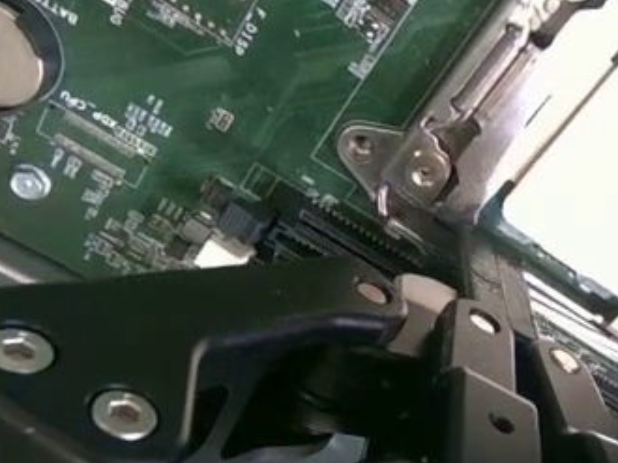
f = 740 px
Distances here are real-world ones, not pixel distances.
range pixel (167,304) to pixel (615,115): 3.6 inches
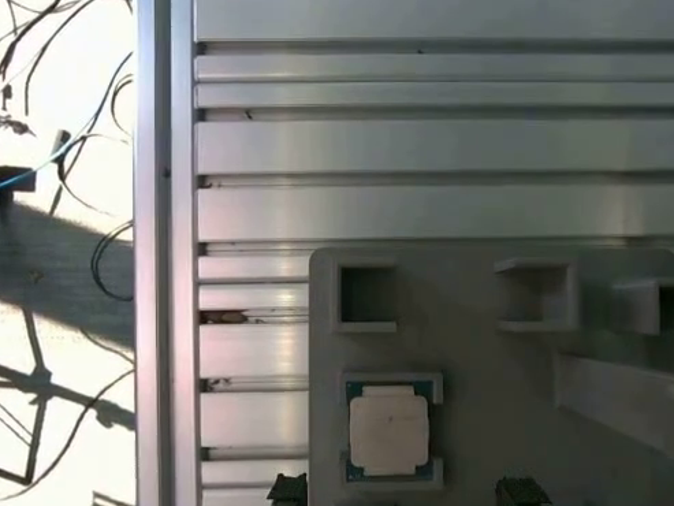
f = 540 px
range pixel (462,424) to pixel (352,265): 4.5 inches
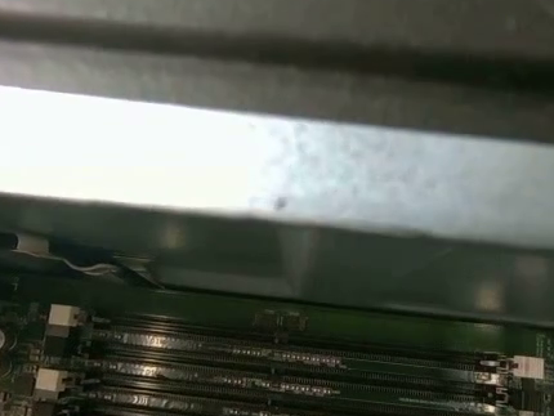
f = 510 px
range pixel (47,260) to pixel (188,380): 2.4 inches
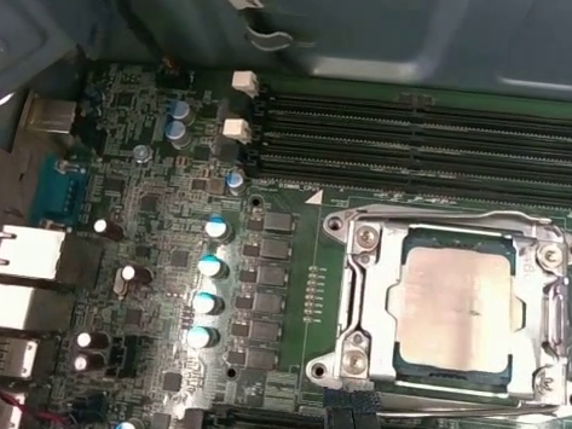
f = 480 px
range pixel (481,279) to pixel (420,134): 2.5 inches
